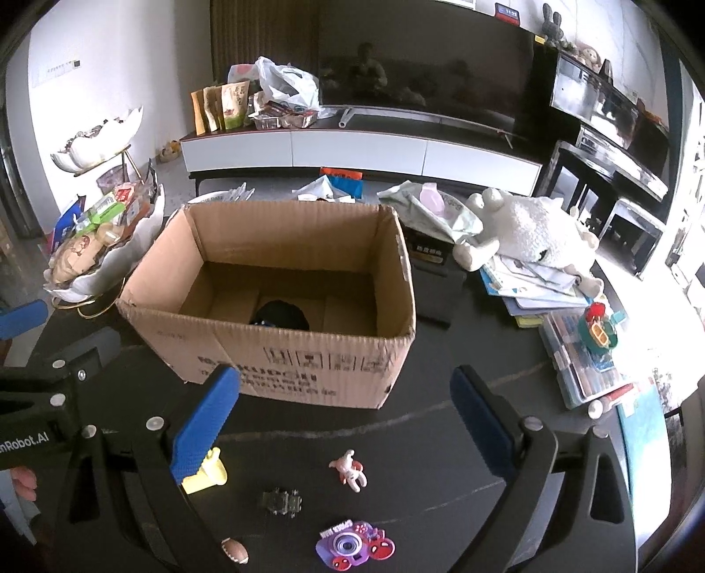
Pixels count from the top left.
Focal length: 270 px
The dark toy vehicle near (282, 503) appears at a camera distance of 0.172 m.
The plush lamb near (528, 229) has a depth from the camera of 0.342 m.
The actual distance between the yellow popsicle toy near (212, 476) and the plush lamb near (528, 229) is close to 0.506 m.
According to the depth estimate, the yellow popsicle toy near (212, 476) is 0.179 m from the camera.
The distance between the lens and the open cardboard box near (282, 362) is 0.181 m.
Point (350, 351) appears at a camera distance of 0.161 m.
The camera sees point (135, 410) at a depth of 0.235 m.
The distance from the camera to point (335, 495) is 0.203 m.
